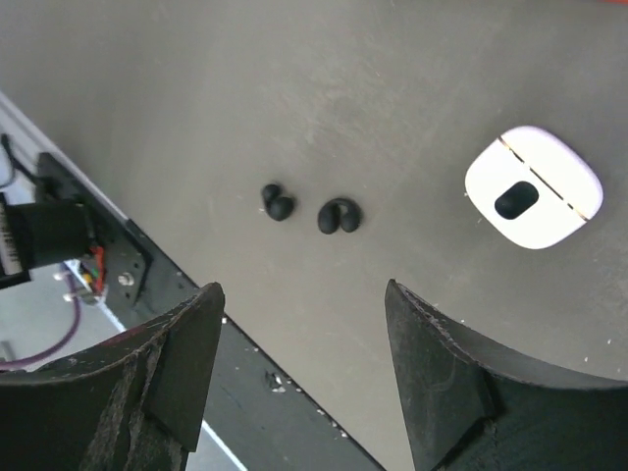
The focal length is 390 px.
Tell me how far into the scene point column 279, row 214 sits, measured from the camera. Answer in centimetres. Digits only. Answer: 25.8
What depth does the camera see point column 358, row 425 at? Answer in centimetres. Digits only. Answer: 27.8
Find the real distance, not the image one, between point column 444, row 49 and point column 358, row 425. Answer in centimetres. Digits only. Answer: 24.9
